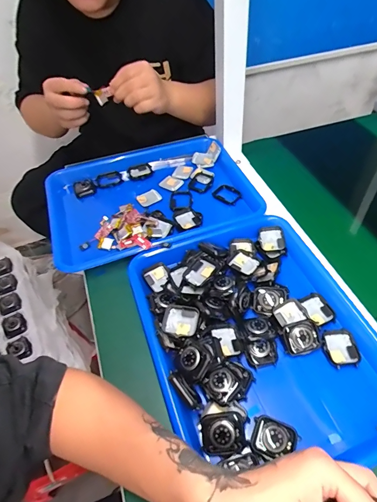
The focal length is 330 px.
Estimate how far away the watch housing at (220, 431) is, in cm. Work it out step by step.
Edge pixels: (201, 433), (244, 433)
True size ≈ 4.3 cm
Size in pixels = 244 - 201 = 43 px
Distance from the camera = focal length · true size / size in pixels = 330 · 4.3 / 43 = 33.0 cm
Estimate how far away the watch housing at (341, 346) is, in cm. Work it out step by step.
Edge pixels: (323, 348), (358, 348)
True size ≈ 4.2 cm
Size in pixels = 358 - 323 = 35 px
Distance from the camera = focal length · true size / size in pixels = 330 · 4.2 / 35 = 39.6 cm
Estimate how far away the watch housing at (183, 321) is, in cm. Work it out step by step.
Edge pixels: (162, 321), (198, 321)
True size ≈ 4.5 cm
Size in pixels = 198 - 162 = 36 px
Distance from the camera = focal length · true size / size in pixels = 330 · 4.5 / 36 = 41.2 cm
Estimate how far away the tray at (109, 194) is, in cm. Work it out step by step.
Edge pixels: (52, 254), (255, 189)
True size ≈ 38.0 cm
Size in pixels = √((255 - 52)² + (254 - 189)²) = 213 px
Distance from the camera = focal length · true size / size in pixels = 330 · 38.0 / 213 = 58.9 cm
